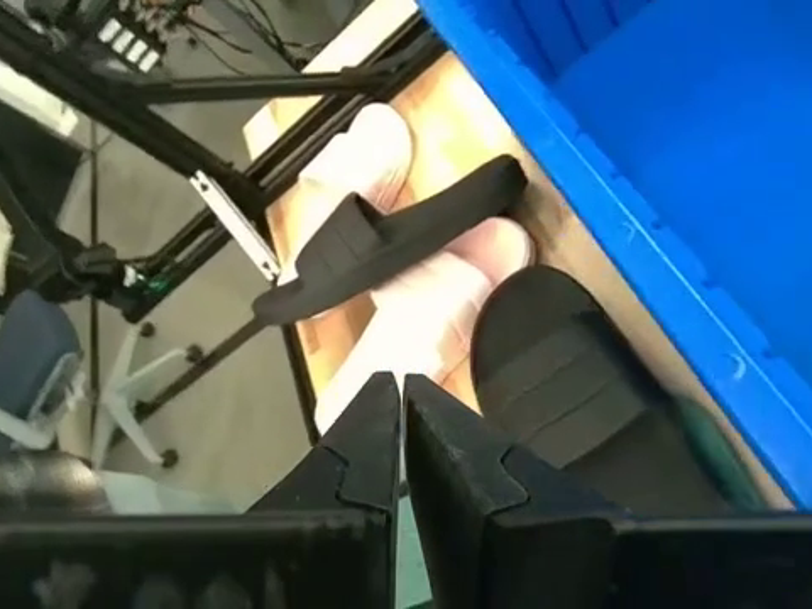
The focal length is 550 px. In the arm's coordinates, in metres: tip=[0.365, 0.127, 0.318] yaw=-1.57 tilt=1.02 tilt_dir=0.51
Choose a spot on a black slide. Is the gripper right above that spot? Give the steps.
Black slide: pixel (367, 246)
Where the gripper would land: (707, 521)
Offset right in the image ≈ -0.176 m
Offset up in the image ≈ 0.216 m
Image right, in the arm's axes = (cos(yaw), sin(yaw)) = (cos(-1.57), sin(-1.57)) = (0.001, -1.000)
Image up, in the arm's axes = (-sin(yaw), cos(yaw)) = (1.000, 0.001)
Move = offset right × image right + offset up × image up = -0.176 × (0.001, -1.000) + 0.216 × (1.000, 0.001) = (0.216, 0.176) m
New position = tip + move = (0.365, 0.127) + (0.216, 0.176) = (0.581, 0.303) m
Length of the move = √(0.216² + 0.176²) = 0.279 m
Lined up (within 0.02 m)? 0.279 ≥ 0.02, so no
